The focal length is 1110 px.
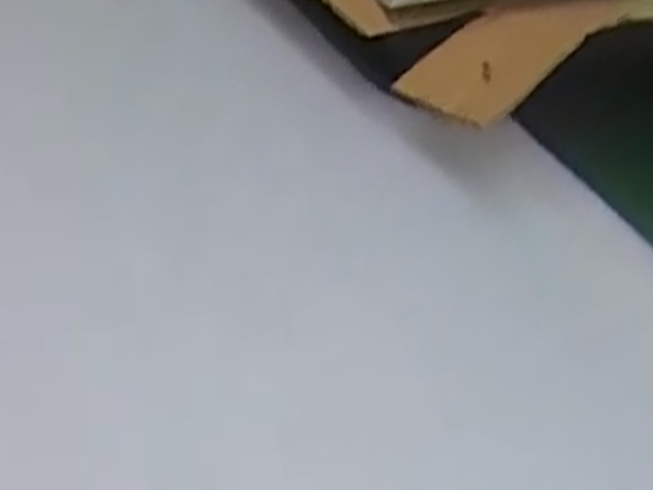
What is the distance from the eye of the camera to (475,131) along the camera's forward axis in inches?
17.90

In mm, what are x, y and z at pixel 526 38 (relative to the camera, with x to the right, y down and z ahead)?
(79, -82, 457)

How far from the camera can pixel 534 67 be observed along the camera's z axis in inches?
17.69

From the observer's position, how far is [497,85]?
0.450 metres

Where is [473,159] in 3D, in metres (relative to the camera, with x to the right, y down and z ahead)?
(0.058, -0.034, 0.454)

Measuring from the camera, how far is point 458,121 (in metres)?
0.453

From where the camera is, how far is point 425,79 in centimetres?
46.5

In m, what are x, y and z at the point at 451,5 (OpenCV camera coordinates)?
(0.051, -0.100, 0.475)

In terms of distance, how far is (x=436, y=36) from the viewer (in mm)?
474

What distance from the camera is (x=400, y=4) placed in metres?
0.472

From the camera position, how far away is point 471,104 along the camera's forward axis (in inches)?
17.79

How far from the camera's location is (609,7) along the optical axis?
46.6 centimetres
